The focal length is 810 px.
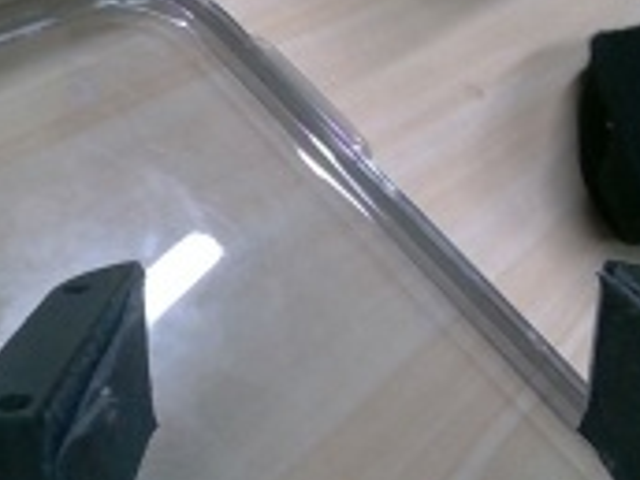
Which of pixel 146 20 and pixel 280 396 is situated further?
pixel 146 20

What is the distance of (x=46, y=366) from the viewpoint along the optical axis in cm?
7.5

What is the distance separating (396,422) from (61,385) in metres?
0.10

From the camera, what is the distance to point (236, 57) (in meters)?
0.20

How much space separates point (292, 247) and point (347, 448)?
45 millimetres

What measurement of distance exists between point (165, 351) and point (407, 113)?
100mm

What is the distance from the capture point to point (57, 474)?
6.8cm

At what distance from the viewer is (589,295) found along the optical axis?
0.678 feet

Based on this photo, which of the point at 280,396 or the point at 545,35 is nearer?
the point at 280,396

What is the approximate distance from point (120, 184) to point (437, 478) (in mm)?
87

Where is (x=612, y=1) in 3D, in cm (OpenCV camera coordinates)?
(10.3, -8.4, 29.1)

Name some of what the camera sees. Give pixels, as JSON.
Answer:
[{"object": "clear tray", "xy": [381, 195]}]

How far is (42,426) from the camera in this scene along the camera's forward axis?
6.6 cm

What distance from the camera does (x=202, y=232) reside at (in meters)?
0.17

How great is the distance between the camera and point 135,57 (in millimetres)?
186

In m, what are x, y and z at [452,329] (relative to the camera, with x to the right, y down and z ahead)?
(0.029, 0.020, 0.181)

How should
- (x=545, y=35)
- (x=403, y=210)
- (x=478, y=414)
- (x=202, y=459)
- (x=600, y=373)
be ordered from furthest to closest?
(x=545, y=35) → (x=403, y=210) → (x=478, y=414) → (x=202, y=459) → (x=600, y=373)

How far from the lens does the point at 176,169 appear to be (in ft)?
0.57
